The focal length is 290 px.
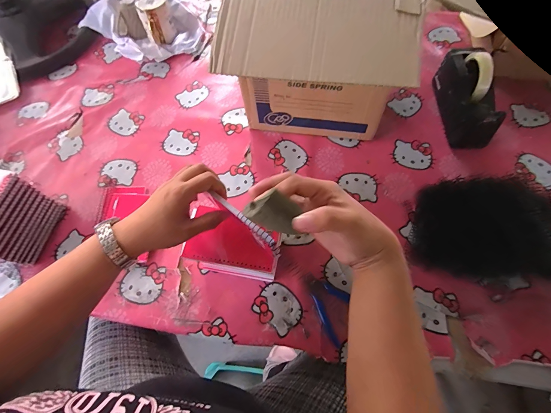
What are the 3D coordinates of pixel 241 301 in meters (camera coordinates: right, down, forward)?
(-0.060, 0.168, 0.510)

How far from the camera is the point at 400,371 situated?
272mm

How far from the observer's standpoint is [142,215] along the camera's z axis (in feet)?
1.093

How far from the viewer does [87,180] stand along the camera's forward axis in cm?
63.0

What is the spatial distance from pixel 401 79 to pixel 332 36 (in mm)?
108

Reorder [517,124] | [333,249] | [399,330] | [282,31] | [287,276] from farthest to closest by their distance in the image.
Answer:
1. [517,124]
2. [287,276]
3. [282,31]
4. [333,249]
5. [399,330]

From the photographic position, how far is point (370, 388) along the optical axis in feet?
0.935

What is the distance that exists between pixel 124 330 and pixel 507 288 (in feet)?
2.264

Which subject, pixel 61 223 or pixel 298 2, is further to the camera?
pixel 61 223

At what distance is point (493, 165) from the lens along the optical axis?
23.60 inches

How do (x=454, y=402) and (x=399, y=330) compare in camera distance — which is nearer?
(x=399, y=330)

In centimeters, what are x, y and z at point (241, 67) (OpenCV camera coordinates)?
(-4.4, -18.4, 38.2)

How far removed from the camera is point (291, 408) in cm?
45.4

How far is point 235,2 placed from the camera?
1.311 feet

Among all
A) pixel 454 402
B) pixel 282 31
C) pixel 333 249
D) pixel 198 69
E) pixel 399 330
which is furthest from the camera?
pixel 454 402

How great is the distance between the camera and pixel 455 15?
775 mm

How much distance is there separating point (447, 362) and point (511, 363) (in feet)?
0.324

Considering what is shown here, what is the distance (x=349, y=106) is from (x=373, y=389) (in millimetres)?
472

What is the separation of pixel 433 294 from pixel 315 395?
259 millimetres

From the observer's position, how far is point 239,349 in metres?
1.085

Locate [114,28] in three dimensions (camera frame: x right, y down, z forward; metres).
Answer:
(-0.440, -0.487, 0.793)

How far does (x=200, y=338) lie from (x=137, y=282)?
0.670 m

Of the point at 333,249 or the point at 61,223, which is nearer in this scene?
the point at 333,249
